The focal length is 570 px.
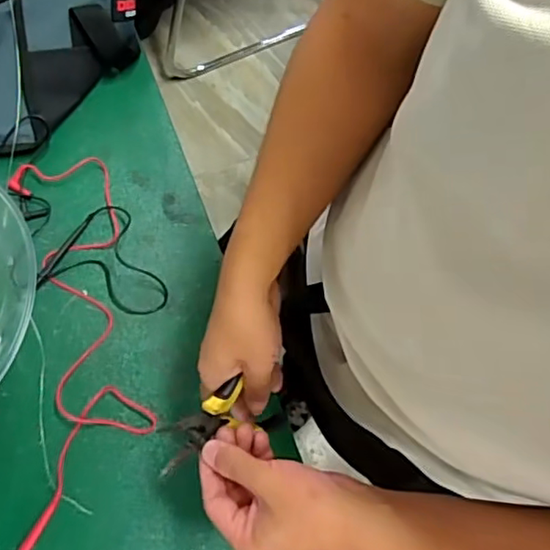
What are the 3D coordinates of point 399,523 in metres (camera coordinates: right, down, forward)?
(0.076, 0.159, 0.428)

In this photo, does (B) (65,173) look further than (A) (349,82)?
Yes

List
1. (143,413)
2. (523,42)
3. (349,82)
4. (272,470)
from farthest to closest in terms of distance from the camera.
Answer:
(143,413) > (272,470) > (349,82) > (523,42)

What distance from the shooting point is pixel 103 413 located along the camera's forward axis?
0.623m

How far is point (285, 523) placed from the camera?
44.3cm

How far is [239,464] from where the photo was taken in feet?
1.538

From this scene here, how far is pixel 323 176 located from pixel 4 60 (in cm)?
48.6

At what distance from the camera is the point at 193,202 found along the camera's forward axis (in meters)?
0.703

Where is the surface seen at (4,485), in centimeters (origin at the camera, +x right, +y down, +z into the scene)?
(-28.3, 21.7, 59.8)

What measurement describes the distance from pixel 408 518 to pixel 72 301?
1.334 feet

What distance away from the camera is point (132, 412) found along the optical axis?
63.0 centimetres

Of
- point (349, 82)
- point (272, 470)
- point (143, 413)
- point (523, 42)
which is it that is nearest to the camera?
point (523, 42)

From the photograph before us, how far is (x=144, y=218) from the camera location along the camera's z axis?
27.05 inches

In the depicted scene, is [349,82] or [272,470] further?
[272,470]

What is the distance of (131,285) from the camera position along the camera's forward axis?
663 millimetres

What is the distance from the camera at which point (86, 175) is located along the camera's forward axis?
2.254 ft

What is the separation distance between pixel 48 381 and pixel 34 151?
0.285 metres

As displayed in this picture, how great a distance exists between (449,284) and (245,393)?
239 mm

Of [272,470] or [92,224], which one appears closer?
[272,470]

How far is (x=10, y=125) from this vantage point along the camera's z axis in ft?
2.170

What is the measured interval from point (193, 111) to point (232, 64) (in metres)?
0.202

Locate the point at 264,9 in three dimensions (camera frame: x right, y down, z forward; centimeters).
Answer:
(-3.2, -82.6, 169.6)

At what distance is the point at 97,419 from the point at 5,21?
19.89 inches
